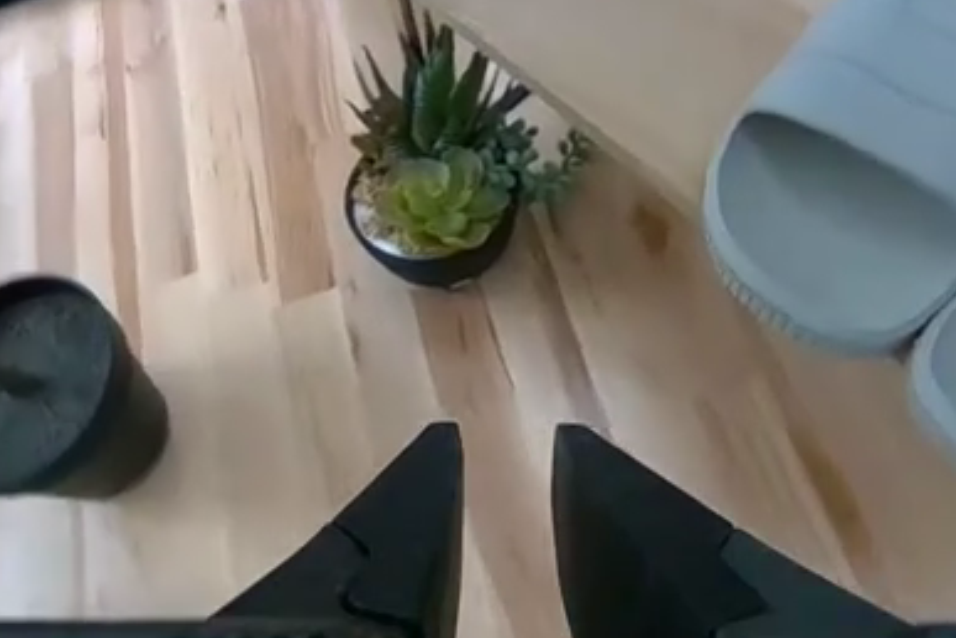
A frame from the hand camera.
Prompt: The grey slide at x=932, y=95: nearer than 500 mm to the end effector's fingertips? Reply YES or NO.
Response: YES.

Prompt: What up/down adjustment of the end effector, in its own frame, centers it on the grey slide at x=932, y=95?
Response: 38 mm up.

